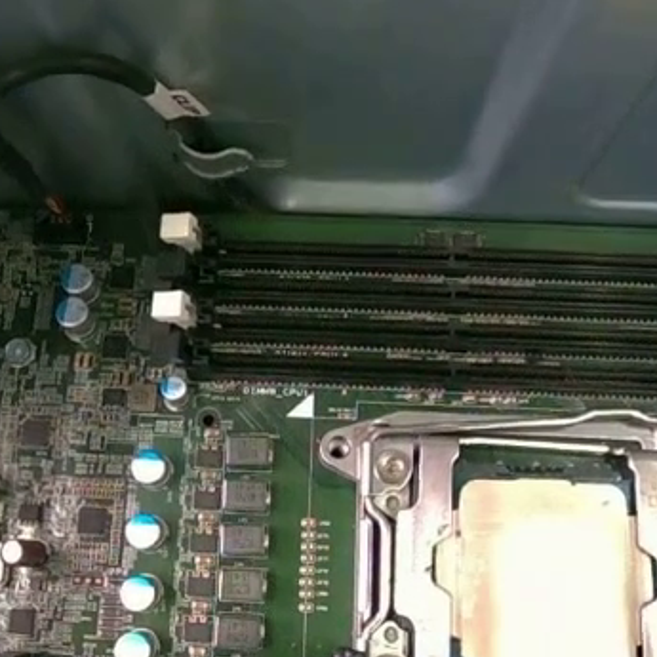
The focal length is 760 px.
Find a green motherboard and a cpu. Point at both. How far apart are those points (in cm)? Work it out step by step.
Green motherboard: at (56, 501), depth ~ 18.5 cm
Cpu: at (545, 574), depth ~ 17.0 cm
Gap in the image plane ~ 11.6 cm
Depth gap = 18.5 - 17.0 = 1.5 cm
Total distance = sqrt(gap in the image plane**2 + depth gap**2) = sqrt(11.6**2 + 1.5**2) = 11.7 cm
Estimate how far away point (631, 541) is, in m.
0.17
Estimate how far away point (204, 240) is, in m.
0.19
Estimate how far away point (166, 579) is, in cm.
17.9
